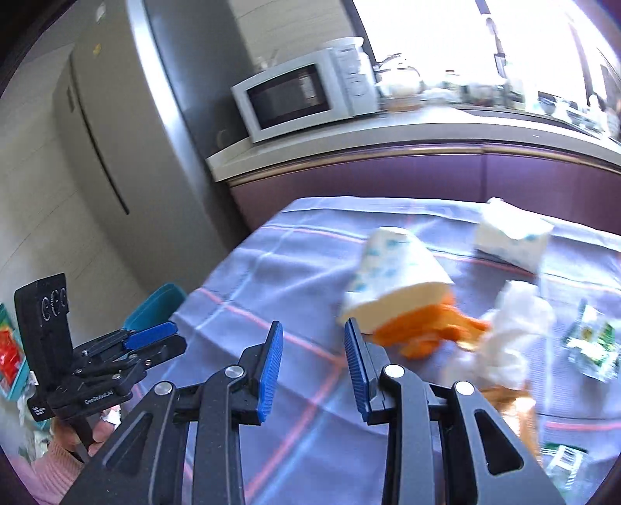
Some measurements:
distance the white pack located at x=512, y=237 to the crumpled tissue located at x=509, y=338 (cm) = 11.2
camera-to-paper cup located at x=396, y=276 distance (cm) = 17.3
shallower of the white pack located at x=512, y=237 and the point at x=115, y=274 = white pack located at x=512, y=237
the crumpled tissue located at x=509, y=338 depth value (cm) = 10.9
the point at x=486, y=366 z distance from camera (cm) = 11.8
